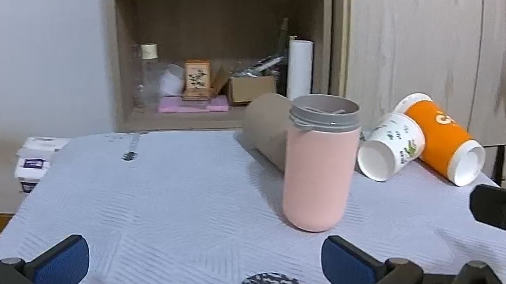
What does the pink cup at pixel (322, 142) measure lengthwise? 12 cm.
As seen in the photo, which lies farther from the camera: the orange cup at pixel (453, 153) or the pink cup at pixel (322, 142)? The orange cup.
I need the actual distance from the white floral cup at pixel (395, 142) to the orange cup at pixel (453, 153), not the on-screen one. 8 cm.
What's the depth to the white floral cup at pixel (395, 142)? 38 cm.
